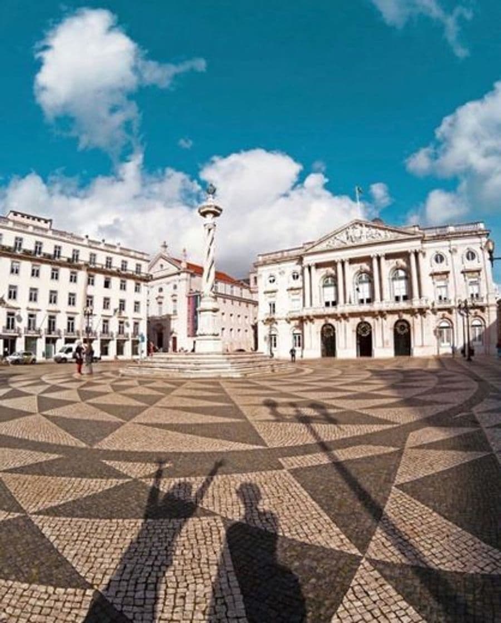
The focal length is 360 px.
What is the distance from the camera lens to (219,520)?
382 cm

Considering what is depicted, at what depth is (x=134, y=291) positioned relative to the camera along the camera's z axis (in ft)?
176

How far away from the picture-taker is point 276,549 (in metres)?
3.30

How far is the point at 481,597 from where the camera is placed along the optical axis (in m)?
2.66

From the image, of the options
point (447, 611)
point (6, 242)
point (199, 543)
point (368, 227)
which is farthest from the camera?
point (368, 227)

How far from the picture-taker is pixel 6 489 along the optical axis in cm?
473

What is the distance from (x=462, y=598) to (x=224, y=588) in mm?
1761

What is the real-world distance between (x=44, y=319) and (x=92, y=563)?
46524 mm

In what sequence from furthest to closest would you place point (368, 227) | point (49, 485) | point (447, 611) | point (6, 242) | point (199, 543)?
1. point (368, 227)
2. point (6, 242)
3. point (49, 485)
4. point (199, 543)
5. point (447, 611)

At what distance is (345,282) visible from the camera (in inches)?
1929

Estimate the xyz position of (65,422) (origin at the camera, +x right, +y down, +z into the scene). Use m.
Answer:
(-4.32, 2.60, 8.48)

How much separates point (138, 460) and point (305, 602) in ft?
12.5

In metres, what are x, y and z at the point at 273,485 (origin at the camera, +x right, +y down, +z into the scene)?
(0.30, 2.28, 4.74)

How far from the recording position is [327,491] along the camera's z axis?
452 centimetres

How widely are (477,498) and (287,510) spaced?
228 centimetres

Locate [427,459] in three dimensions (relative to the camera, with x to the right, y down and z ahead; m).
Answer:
(2.75, 2.31, 5.64)

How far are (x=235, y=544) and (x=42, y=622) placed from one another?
1.57m

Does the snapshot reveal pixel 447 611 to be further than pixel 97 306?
No

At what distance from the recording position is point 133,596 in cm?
272

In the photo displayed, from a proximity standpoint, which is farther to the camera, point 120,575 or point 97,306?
point 97,306

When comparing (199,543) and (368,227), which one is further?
(368,227)

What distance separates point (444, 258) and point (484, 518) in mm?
46646

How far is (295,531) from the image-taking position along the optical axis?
3.60m
